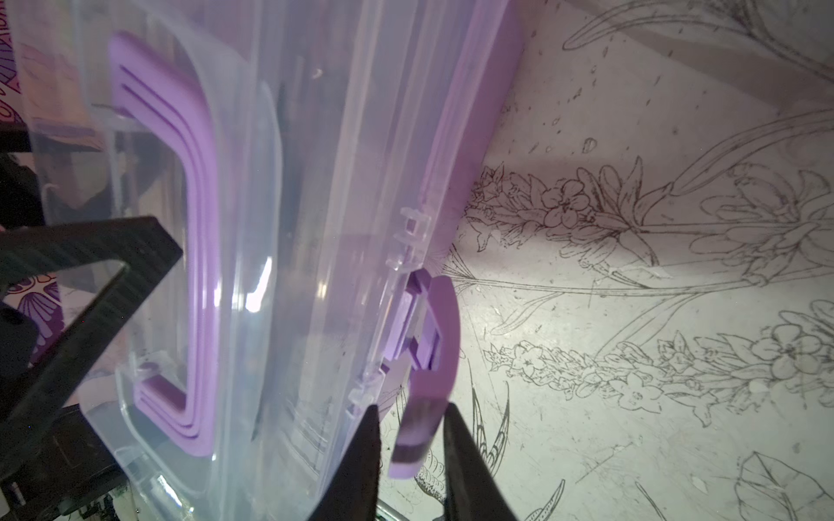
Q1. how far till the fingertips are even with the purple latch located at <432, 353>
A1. 13 millimeters

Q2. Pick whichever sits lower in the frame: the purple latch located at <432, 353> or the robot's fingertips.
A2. the robot's fingertips

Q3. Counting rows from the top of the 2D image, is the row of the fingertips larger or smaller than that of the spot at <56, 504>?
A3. smaller

